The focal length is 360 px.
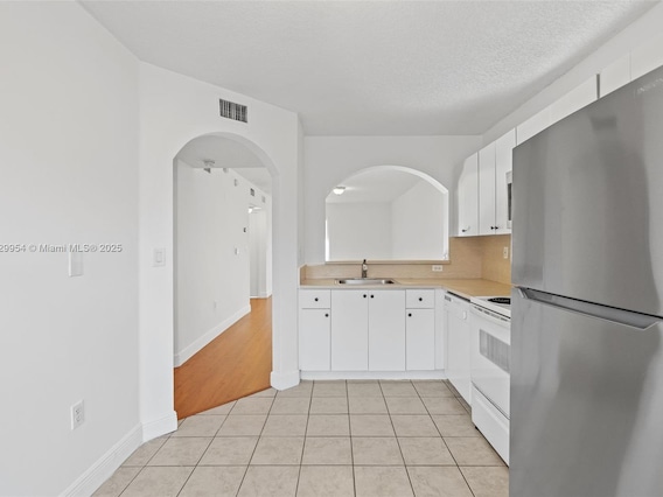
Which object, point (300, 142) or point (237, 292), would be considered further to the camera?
point (237, 292)

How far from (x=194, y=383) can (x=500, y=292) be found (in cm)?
284

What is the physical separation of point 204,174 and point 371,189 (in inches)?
197

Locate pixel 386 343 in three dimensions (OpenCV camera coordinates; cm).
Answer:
(53, 90, 335)

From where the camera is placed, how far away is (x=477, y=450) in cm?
219

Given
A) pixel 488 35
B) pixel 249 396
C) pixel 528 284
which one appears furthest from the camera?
pixel 249 396

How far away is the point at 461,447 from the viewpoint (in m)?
2.23

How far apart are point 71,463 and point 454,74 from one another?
10.6 feet

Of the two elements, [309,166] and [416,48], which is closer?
[416,48]

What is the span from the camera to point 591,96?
69.5 inches

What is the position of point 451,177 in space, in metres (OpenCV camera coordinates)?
(1.33, -0.79, 3.93)

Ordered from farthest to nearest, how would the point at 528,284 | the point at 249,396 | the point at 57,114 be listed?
the point at 249,396, the point at 57,114, the point at 528,284

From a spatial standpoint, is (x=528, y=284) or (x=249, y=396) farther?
(x=249, y=396)

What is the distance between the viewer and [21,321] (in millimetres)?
1526

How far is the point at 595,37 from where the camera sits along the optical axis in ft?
6.61

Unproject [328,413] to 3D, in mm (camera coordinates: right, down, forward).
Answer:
(-19, 1262, 2739)

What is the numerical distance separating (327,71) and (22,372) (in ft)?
7.74

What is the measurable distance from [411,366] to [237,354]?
6.72ft

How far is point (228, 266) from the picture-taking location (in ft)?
18.3

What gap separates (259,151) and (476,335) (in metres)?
2.25

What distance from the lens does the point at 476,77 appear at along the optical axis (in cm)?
257

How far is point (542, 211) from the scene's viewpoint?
3.66ft

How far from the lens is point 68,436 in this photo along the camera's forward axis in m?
1.77
